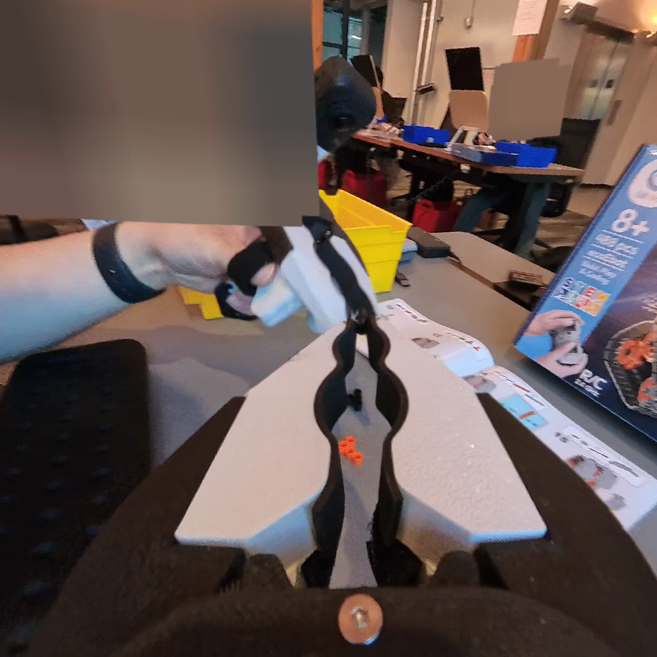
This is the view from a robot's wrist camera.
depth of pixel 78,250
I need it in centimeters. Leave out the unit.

32.1

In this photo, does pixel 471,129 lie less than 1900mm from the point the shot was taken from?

no

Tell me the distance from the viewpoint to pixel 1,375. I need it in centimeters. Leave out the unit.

47.6

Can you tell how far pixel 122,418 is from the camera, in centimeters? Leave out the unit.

29.8

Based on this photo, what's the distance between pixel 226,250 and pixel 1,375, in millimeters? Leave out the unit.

378

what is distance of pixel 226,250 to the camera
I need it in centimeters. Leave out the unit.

27.7

